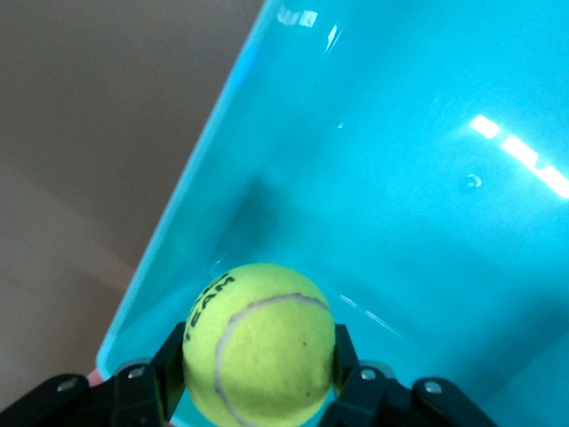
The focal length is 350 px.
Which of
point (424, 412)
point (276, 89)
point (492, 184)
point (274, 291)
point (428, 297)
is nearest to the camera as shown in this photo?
point (424, 412)

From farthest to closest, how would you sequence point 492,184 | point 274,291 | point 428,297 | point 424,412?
point 428,297
point 492,184
point 274,291
point 424,412

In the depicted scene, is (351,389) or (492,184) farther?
(492,184)

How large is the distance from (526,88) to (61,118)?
0.30 meters

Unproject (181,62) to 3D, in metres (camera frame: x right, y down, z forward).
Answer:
(-0.066, -0.096, 0.215)

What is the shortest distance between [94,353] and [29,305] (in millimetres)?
70

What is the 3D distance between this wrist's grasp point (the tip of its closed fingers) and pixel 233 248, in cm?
9.9

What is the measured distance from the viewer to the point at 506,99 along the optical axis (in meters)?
0.20

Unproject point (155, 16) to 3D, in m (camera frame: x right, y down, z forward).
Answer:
(-0.081, -0.122, 0.209)

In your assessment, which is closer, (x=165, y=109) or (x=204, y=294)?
(x=204, y=294)

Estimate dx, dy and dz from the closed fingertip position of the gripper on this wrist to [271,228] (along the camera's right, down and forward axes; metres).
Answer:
(0.000, -0.050, 0.079)

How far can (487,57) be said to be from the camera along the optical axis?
19.0cm

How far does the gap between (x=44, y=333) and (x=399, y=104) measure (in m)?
0.35

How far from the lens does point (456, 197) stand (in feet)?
0.71

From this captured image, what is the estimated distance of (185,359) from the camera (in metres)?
0.13

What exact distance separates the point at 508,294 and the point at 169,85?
264 millimetres

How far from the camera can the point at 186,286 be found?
22.8 cm

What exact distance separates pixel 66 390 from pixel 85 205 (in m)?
0.19

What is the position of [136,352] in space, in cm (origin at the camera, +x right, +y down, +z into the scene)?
(-8.1, 7.4, 18.4)

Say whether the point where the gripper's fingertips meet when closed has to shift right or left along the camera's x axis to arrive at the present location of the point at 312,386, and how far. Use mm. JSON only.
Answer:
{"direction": "right", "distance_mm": 20}

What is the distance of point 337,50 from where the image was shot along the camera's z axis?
20.0 cm

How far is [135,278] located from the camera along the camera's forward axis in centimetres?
15.3

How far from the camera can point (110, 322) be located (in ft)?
0.95

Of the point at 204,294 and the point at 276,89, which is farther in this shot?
the point at 276,89

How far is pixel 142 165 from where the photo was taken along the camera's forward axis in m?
0.24

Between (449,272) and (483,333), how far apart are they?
54 mm

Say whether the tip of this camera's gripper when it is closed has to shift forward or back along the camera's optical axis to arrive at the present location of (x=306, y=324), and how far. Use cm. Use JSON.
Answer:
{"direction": "back", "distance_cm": 3.5}
